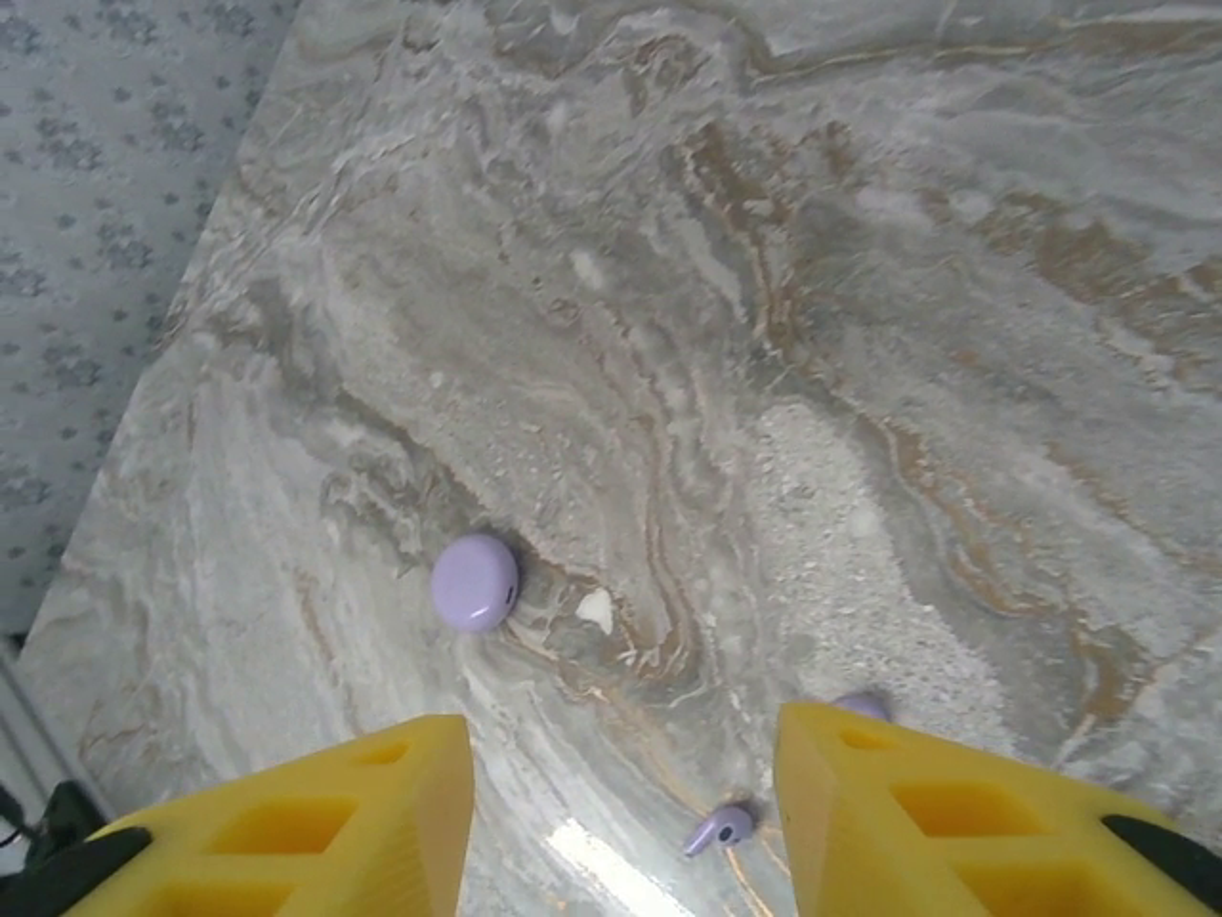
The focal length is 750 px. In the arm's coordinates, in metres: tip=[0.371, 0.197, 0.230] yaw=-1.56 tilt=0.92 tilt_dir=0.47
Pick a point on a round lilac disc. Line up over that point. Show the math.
Round lilac disc: pixel (474, 577)
Going straight down, the gripper lands at: (918, 724)
Gap right in the picture ≈ -0.194 m
Gap up in the picture ≈ 0.069 m
Picture right, in the arm's axes = (cos(yaw), sin(yaw)) = (cos(-1.56), sin(-1.56)) = (0.011, -1.000)
Picture up, in the arm's axes = (-sin(yaw), cos(yaw)) = (1.000, 0.011)
Move = gap right * picture right + gap up * picture up = -0.194 * (0.011, -1.000) + 0.069 * (1.000, 0.011) = (0.067, 0.195) m
New position = tip + move = (0.371, 0.197) + (0.067, 0.195) = (0.438, 0.392) m
Length of the move = sqrt(0.067^2 + 0.195^2) = 0.206 m
Lined up to begin with (within 0.02 m)? 0.206 >= 0.02, so no
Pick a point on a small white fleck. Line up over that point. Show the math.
Small white fleck: pixel (596, 610)
Going straight down, the gripper lands at: (918, 724)
Gap right in the picture ≈ -0.136 m
Gap up in the picture ≈ 0.051 m
Picture right, in the arm's axes = (cos(yaw), sin(yaw)) = (cos(-1.56), sin(-1.56)) = (0.011, -1.000)
Picture up, in the arm's axes = (-sin(yaw), cos(yaw)) = (1.000, 0.011)
Move = gap right * picture right + gap up * picture up = -0.136 * (0.011, -1.000) + 0.051 * (1.000, 0.011) = (0.050, 0.137) m
New position = tip + move = (0.371, 0.197) + (0.050, 0.137) = (0.421, 0.334) m
Length of the move = sqrt(0.050^2 + 0.137^2) = 0.146 m
Lined up to begin with (within 0.02 m)? 0.146 >= 0.02, so no
